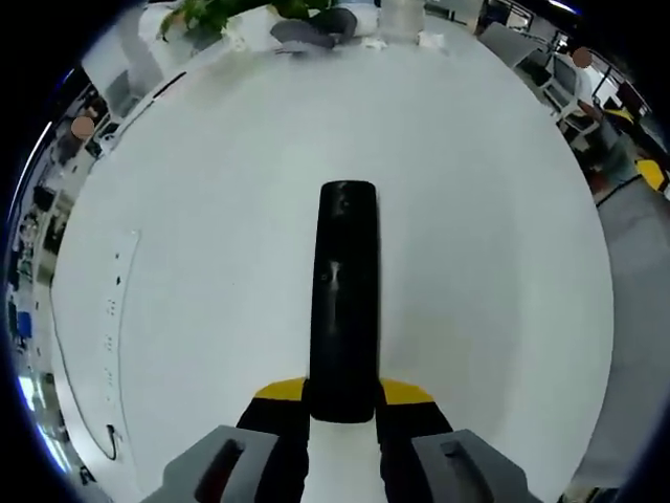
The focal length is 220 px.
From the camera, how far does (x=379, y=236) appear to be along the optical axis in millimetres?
142

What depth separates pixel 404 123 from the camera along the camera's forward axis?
0.172m

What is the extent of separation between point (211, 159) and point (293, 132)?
0.288 ft

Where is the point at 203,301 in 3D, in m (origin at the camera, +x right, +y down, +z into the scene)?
(-0.105, 0.022, 0.136)

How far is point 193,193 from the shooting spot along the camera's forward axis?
0.162 meters

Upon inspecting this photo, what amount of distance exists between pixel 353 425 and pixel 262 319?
0.090 m

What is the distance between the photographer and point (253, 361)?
4.94 inches

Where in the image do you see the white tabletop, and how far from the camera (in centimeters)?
(493, 241), 14.0 centimeters

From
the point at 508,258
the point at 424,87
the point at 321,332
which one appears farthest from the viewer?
the point at 424,87

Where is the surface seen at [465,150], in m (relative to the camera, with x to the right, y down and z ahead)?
(0.111, -0.112, 0.163)

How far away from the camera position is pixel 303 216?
0.149m

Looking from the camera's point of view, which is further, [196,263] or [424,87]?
[424,87]

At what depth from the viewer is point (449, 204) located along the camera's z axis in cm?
14.8

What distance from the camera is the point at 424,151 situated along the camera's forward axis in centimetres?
16.2

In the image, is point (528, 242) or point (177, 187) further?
point (177, 187)

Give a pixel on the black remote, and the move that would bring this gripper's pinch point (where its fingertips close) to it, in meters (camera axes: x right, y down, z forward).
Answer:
[344,300], offset (0.002, -0.035, -0.011)

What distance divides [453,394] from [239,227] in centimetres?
19.0

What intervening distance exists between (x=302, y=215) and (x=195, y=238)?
3.70 inches

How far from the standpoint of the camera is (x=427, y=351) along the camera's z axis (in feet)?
0.405
